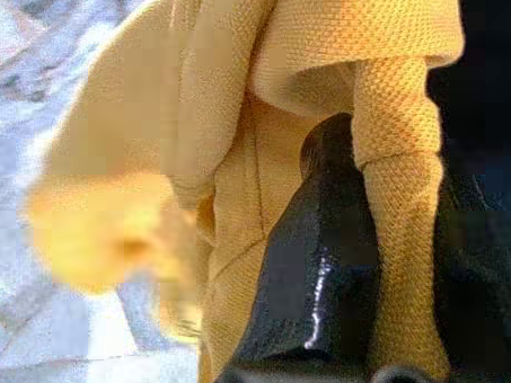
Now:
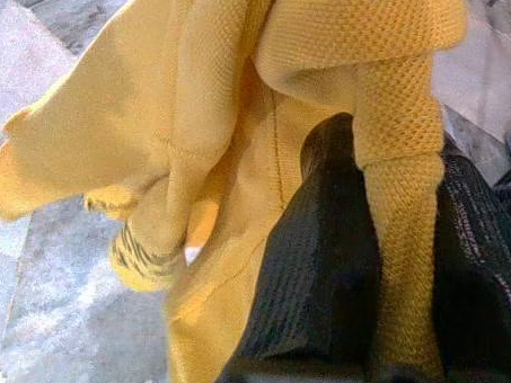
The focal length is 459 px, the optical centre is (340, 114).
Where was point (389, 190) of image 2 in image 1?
moved
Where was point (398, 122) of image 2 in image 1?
moved
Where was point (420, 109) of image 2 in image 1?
moved
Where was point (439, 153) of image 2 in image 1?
on the gripper
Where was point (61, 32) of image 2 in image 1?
out of view
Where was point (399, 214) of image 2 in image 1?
moved
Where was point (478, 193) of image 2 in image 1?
on the gripper
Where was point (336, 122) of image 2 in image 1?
on the gripper
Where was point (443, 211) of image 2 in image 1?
on the gripper
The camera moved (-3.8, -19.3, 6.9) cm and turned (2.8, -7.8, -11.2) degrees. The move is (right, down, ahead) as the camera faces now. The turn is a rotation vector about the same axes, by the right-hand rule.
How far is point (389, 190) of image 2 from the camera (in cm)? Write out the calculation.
In image 1: it moved, so can't triangulate
Depth by eye ≈ 6.1 cm
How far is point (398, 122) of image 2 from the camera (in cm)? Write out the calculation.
In image 1: it moved, so can't triangulate
Depth by eye ≈ 6.2 cm
